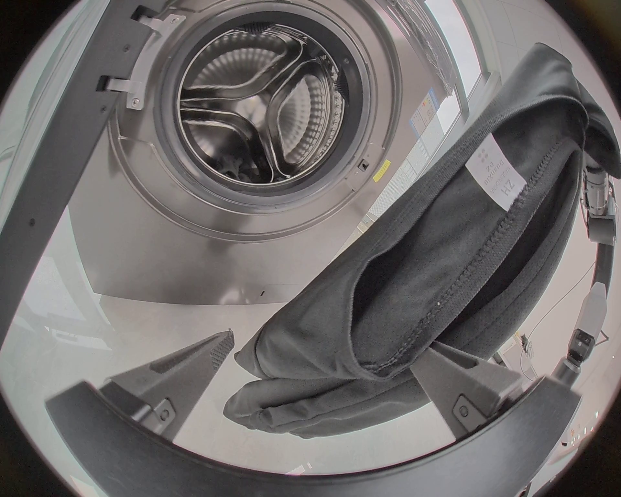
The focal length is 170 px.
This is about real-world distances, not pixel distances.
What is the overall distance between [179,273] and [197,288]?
6.1 cm

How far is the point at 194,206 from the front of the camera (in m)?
0.224

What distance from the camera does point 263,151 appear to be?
1.517 ft

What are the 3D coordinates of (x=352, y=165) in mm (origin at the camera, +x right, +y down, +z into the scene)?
(80, -157, 296)

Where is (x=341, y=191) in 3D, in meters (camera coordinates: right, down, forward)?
(0.062, -0.114, 0.327)

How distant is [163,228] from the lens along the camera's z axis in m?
0.213

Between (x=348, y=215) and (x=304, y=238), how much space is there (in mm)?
114

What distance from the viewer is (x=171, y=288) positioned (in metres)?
0.291

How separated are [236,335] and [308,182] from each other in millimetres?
398

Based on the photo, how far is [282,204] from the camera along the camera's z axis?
11.52 inches

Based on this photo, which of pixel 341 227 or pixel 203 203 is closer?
pixel 203 203

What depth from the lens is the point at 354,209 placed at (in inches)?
14.57

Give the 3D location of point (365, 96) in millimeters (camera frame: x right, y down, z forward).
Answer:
(90, -247, 208)

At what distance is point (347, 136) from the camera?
266 mm

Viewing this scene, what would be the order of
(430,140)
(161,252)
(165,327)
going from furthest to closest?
1. (430,140)
2. (165,327)
3. (161,252)

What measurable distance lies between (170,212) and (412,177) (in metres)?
2.063

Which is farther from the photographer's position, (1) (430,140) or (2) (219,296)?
(1) (430,140)

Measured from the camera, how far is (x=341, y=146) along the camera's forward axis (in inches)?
11.08

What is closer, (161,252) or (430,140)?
(161,252)

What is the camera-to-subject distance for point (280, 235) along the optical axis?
0.334 meters

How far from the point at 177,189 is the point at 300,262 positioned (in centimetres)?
30.3

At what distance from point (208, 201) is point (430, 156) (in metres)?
2.171

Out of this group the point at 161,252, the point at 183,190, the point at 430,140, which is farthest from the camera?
the point at 430,140
